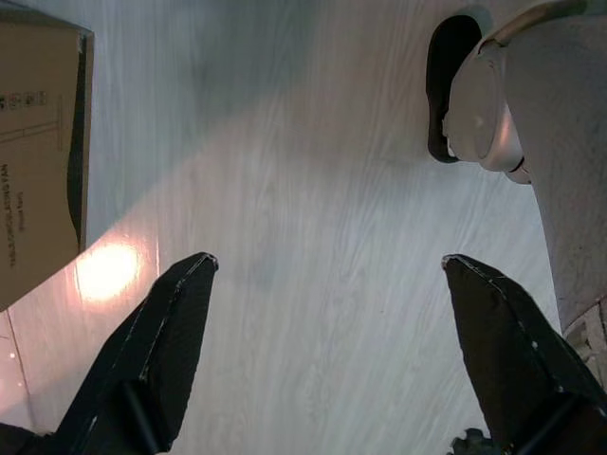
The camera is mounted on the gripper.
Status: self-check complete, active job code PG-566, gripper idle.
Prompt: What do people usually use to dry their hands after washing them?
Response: A towel

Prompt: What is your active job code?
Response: My active job code is PG-566.

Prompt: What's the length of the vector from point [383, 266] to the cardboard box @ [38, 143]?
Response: 557 mm

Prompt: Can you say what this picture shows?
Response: It shows a pale, wood-grained surface seen between two black gripper fingers, with a brown cardboard box on the left and a grey object on the right.

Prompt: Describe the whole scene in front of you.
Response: Your two dark gripper fingers reach in from the bottom over a light surface with a wood-grain pattern. Part of a printed cardboard box is at the left edge, near a bright reflection. On the right are a large grey surface and a rounded pale part beside a black elongated shape.

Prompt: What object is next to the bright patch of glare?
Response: A cardboard box is next to the bright patch of glare.

